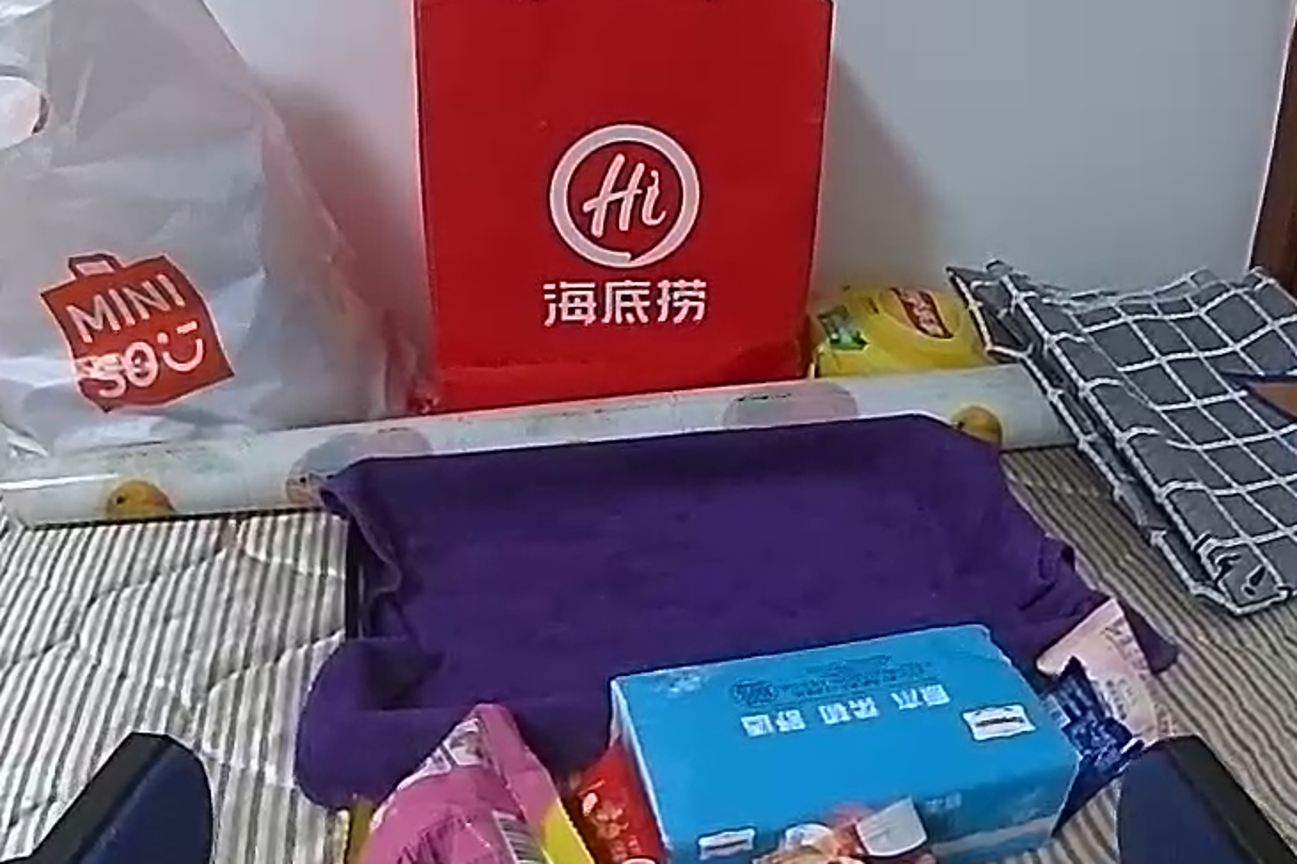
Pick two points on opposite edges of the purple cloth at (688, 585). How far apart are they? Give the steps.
Physical span ≈ 33.3 cm
Edges: (352, 632), (1048, 535)
Span in the image = √((1048 − 352)² + (632 − 535)²) = 703 px
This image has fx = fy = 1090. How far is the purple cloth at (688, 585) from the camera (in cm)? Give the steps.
Depth = focal length × physical span / span in the image = 1090 × 33.3 / 703 = 51.6 cm
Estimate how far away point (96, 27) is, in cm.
43.4
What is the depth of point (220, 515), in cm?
57.8
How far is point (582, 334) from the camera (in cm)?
64.0
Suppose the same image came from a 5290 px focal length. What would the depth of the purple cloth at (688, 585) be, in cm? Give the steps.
Depth = focal length × physical span / span in the image = 5290 × 33.3 / 703 = 250.6 cm
